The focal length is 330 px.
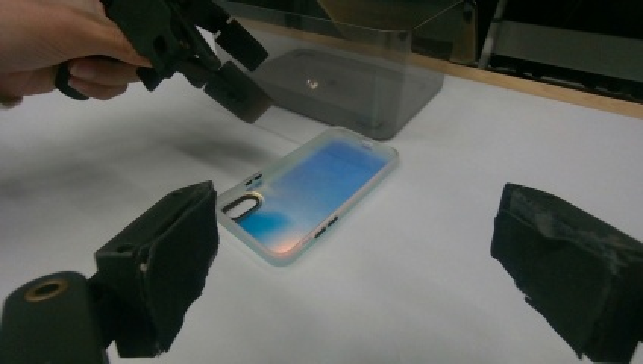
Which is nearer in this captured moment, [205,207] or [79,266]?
[205,207]

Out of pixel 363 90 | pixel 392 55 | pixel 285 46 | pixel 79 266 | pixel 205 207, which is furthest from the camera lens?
pixel 285 46

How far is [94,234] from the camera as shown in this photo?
0.23 m

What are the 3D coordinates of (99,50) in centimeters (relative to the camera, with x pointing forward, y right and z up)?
(19.7, -13.4, 8.0)

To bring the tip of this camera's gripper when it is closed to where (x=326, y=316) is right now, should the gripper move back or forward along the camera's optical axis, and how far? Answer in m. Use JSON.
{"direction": "forward", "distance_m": 0.068}

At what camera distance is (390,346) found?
0.17 metres

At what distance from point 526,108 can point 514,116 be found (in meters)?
0.03

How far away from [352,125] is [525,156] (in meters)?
0.15

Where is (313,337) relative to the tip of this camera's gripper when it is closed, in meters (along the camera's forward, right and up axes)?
(0.060, -0.013, -0.073)

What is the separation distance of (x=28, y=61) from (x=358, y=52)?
21.8 cm

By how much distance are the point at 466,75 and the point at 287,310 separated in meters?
0.40

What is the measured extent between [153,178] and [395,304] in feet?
0.69

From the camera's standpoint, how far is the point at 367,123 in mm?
297

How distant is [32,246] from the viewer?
0.22m

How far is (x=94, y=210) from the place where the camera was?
243 mm

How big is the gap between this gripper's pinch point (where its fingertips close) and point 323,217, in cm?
12.4

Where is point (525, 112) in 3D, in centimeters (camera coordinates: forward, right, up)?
(34.8, 21.8, 7.4)

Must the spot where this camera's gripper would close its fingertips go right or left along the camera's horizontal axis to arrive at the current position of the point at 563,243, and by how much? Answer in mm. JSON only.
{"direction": "right", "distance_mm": 41}

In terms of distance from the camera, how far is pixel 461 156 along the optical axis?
0.947ft

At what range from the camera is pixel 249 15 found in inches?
12.19

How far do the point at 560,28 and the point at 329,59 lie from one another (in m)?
1.57

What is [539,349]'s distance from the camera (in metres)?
0.17

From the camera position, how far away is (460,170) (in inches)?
10.79

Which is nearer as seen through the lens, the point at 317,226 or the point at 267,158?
the point at 317,226

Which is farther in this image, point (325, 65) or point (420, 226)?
point (325, 65)

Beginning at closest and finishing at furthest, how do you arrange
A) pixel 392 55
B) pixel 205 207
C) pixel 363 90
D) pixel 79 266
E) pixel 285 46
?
pixel 205 207, pixel 79 266, pixel 392 55, pixel 363 90, pixel 285 46

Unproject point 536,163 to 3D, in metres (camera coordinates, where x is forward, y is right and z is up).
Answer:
(0.281, 0.185, 0.017)
